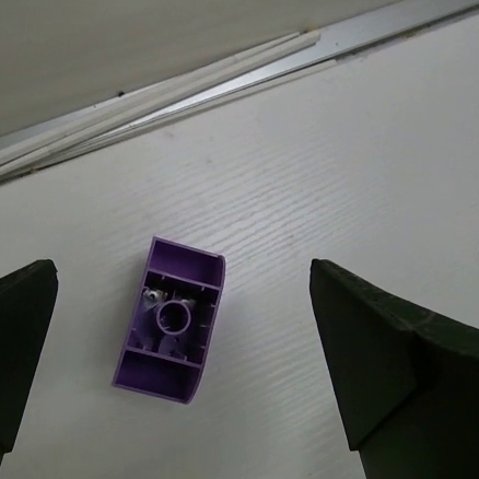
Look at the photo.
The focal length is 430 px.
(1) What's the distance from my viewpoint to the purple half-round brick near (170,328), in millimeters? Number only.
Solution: 179
